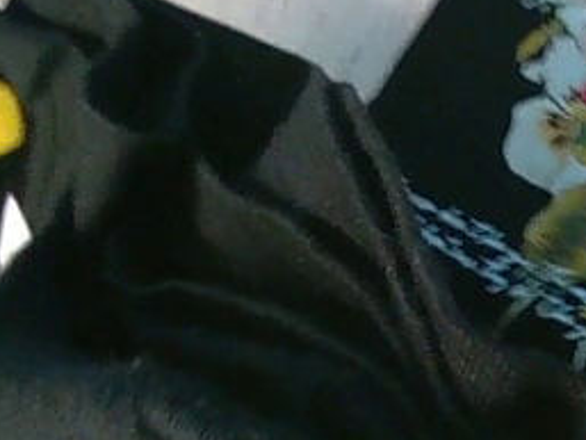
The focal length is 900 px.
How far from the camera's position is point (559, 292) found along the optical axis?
0.845 feet

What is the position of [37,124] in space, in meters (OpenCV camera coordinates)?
(-0.061, -0.023, 0.231)

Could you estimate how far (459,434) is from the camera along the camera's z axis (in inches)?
3.19

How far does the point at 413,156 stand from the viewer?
0.310m

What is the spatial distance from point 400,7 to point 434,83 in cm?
6.6

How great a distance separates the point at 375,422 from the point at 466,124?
9.26 inches

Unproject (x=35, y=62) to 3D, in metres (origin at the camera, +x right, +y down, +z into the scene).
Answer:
(-0.058, -0.036, 0.220)

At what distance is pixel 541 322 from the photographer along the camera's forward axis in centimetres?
25.5

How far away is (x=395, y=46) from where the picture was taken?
1.207 feet

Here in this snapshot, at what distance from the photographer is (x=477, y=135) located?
300mm

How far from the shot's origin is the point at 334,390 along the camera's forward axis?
8.5 centimetres

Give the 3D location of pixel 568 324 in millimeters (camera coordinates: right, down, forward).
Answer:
(80, 31, 251)

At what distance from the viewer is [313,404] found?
86mm

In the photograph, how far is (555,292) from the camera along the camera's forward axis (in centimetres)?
25.8
